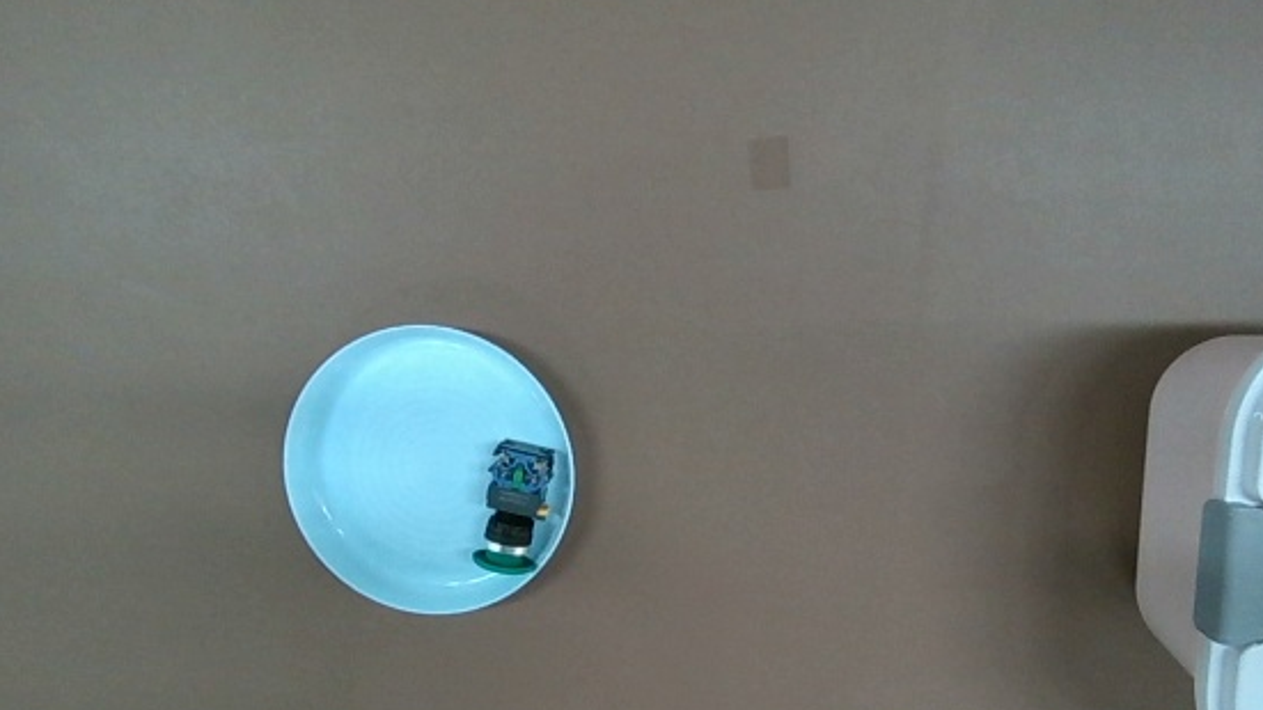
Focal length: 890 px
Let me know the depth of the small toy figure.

54.1 centimeters.

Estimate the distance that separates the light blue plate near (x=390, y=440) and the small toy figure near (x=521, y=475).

9.5 centimeters.

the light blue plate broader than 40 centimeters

No.

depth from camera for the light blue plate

56.9 centimeters.

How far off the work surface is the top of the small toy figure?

2.8 centimeters.

